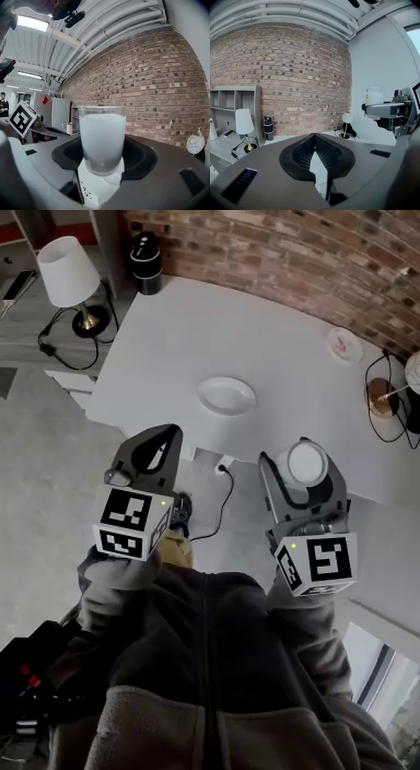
How far apart are the frosted white cup near (101, 139) and the point at (140, 133) in real space, point to point?
Answer:
Around 2.4 feet, point to point.
For the frosted white cup near (101, 139) and the point at (46, 83), whose distance to the camera is larger?
Answer:
The point at (46, 83), by depth.
What is the depth value of the point at (68, 86)?
Answer:
Approximately 7.0 feet.
